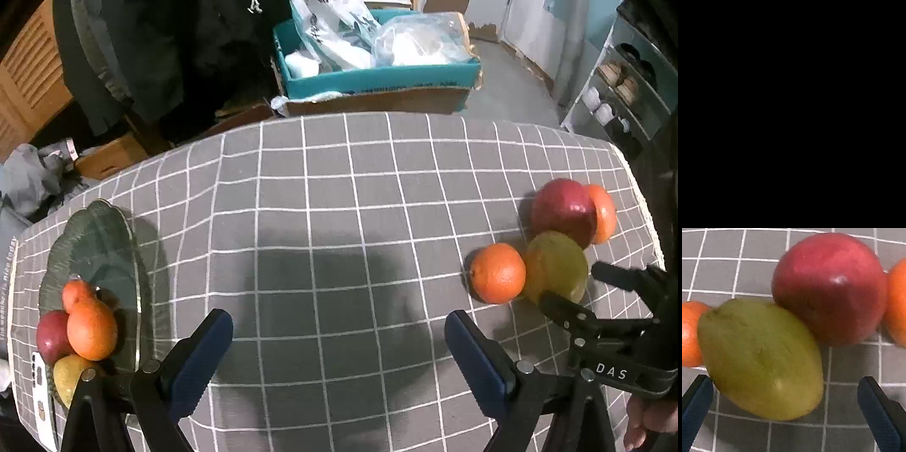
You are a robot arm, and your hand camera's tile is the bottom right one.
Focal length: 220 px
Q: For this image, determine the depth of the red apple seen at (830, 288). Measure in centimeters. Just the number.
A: 10.6
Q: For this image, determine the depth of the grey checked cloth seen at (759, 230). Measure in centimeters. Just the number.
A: 18.4
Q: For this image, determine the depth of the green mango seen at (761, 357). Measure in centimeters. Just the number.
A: 9.3
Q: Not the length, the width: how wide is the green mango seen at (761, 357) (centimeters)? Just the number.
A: 5.9
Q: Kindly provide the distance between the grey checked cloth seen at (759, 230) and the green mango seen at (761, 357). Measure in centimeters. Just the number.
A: 13.6
